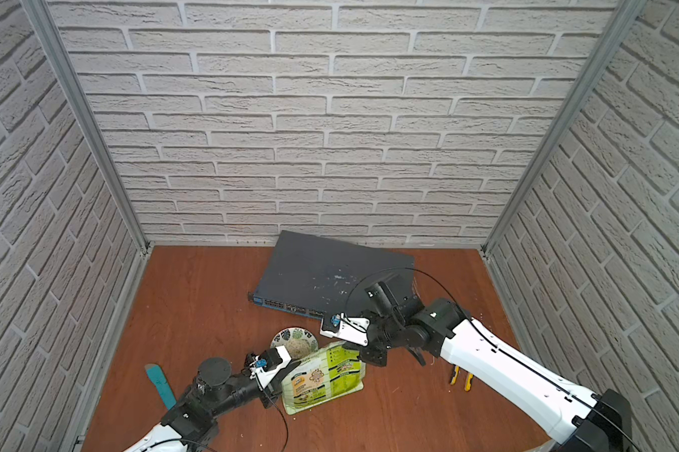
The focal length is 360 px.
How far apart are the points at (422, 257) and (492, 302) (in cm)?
25.0
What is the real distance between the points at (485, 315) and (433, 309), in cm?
60.6
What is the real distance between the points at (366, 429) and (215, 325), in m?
0.484
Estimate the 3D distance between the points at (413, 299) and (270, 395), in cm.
31.0
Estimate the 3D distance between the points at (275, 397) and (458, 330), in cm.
34.4
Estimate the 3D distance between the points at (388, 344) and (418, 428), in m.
0.332
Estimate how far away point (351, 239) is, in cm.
125.7
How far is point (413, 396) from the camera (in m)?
0.908
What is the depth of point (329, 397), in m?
0.868
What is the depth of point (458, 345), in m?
0.516
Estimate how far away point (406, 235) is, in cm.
124.2
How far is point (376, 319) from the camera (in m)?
0.725
